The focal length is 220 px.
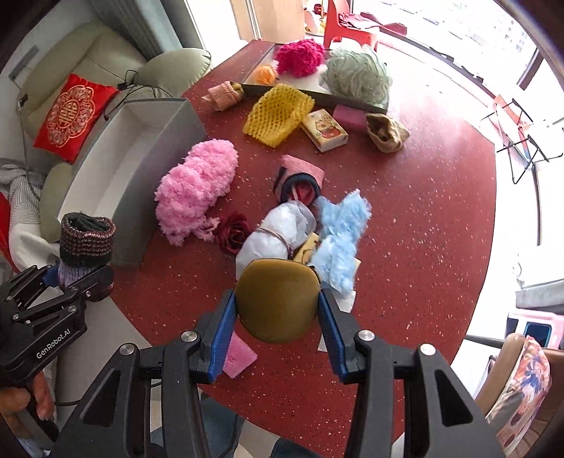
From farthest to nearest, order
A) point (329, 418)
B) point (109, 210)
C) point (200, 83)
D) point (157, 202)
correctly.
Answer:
1. point (200, 83)
2. point (109, 210)
3. point (157, 202)
4. point (329, 418)

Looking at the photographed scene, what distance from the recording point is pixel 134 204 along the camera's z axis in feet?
0.878

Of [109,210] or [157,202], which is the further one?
[109,210]

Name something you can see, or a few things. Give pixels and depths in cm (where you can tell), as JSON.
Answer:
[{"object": "red cushion", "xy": [72, 115]}, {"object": "pink sponge", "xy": [238, 356], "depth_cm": 25.1}, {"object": "tray", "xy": [317, 93], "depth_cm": 32.5}, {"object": "yellow net", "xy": [279, 115]}]

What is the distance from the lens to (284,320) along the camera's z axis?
106mm

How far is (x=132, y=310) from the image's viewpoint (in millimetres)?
300

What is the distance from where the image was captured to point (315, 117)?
1.066ft

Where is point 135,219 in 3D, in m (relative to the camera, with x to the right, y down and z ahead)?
(-0.213, -0.032, 0.279)

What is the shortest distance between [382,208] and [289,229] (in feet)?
0.513

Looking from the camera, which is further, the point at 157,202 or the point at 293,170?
the point at 157,202

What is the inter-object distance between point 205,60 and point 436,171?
82.6cm

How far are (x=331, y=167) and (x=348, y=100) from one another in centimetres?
14.4

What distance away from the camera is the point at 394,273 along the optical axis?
0.899 ft

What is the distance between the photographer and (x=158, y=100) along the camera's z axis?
0.290 m

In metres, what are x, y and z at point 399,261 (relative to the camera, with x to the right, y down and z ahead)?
(0.178, 0.031, 0.276)

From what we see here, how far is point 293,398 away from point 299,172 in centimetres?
31.2

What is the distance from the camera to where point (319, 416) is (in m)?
0.233

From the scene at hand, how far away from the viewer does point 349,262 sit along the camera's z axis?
0.754ft
